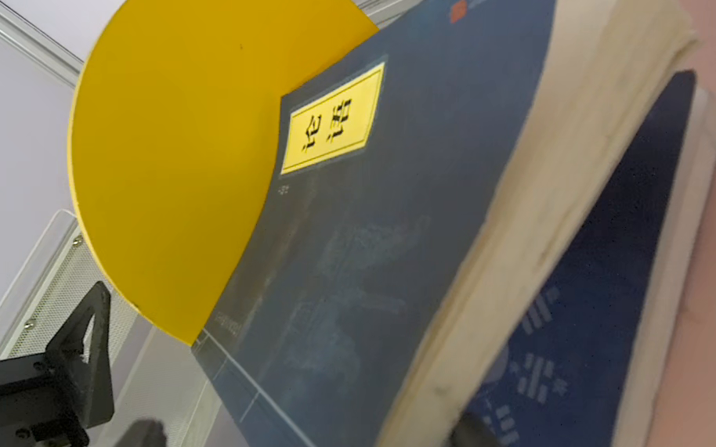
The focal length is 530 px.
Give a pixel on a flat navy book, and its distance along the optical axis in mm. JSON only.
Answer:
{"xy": [629, 214], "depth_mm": 154}

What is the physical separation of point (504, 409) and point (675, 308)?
0.049 metres

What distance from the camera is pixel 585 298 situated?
0.153 meters

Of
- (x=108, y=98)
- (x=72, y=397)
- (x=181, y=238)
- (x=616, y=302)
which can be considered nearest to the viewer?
(x=616, y=302)

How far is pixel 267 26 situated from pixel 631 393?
21.5cm

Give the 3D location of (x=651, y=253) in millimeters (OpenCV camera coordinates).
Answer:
(74, 6, 147)

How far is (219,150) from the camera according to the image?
257 millimetres

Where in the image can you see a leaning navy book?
[410, 214]

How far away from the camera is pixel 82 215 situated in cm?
22.0

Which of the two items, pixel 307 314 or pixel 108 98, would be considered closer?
pixel 307 314

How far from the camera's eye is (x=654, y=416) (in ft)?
0.471

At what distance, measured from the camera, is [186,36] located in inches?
9.41

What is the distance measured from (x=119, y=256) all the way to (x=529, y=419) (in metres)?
0.175

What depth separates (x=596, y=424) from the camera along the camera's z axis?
0.459 feet

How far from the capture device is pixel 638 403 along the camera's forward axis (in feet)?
0.460

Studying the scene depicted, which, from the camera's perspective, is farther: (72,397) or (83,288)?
(83,288)

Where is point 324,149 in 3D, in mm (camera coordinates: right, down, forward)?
(-14, -28, 210)

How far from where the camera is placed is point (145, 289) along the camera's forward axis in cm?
24.2

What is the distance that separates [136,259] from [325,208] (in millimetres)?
106
